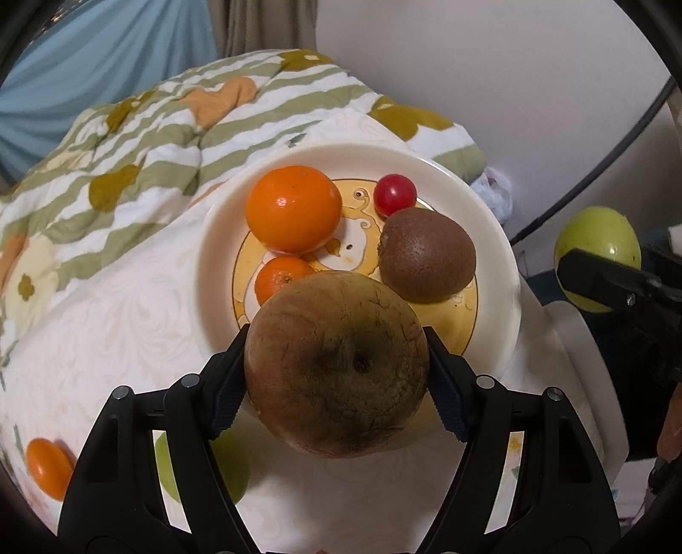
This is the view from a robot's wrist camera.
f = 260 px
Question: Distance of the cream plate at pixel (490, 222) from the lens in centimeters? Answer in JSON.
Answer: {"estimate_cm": 15.9}

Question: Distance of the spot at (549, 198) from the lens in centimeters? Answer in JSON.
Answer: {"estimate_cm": 48.5}

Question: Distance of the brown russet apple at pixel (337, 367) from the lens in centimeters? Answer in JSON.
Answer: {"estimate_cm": 7.2}

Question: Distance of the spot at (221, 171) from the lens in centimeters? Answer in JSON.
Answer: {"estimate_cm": 45.4}

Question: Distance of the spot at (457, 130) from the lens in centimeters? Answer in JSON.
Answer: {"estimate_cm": 40.5}

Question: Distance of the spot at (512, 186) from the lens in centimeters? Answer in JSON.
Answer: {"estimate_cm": 57.3}

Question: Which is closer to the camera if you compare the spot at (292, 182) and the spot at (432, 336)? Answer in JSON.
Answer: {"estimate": "spot at (432, 336)"}

